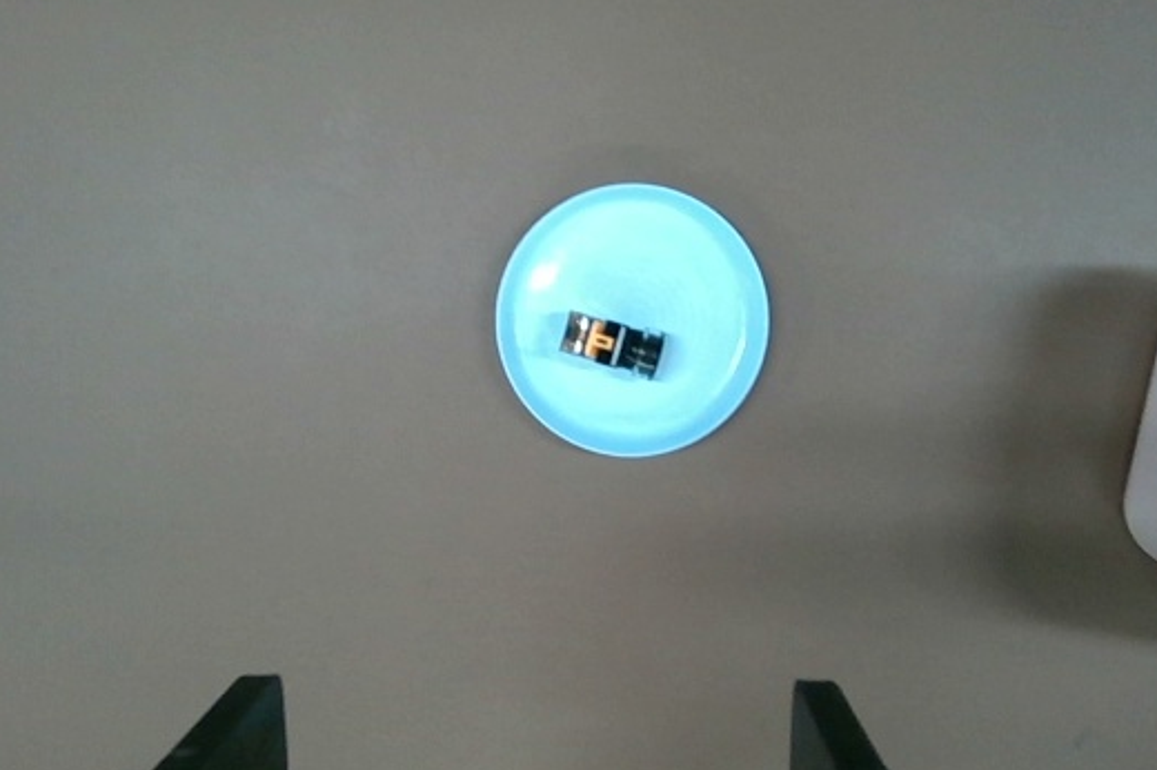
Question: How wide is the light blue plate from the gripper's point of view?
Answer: 186 millimeters

